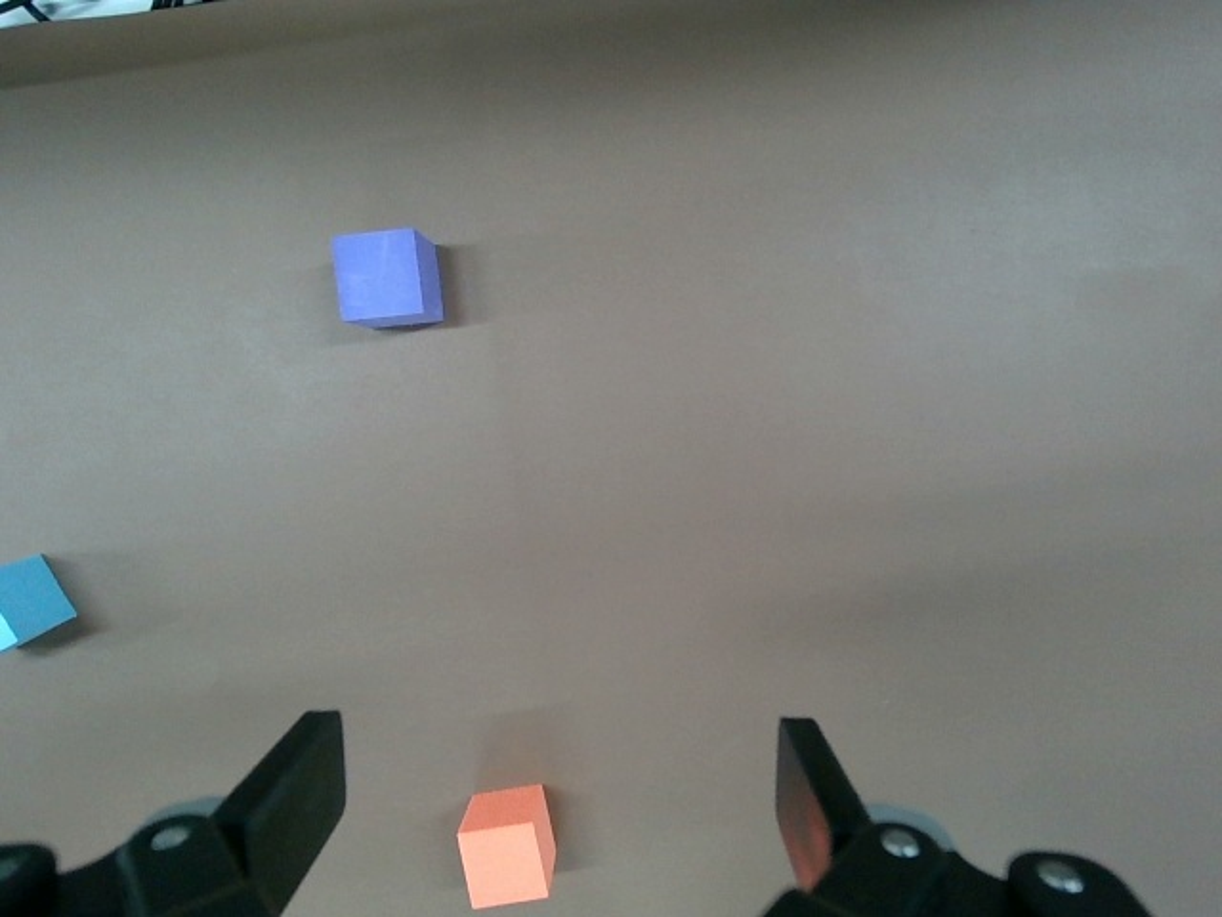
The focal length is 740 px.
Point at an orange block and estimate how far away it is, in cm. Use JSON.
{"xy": [506, 845], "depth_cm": 56.7}
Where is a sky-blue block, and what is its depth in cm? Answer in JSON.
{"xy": [35, 606], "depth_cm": 57.3}
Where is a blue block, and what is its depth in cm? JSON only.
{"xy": [388, 276], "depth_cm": 52.0}
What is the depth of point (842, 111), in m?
0.566
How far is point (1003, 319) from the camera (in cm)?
58.0
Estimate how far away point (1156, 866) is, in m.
0.622
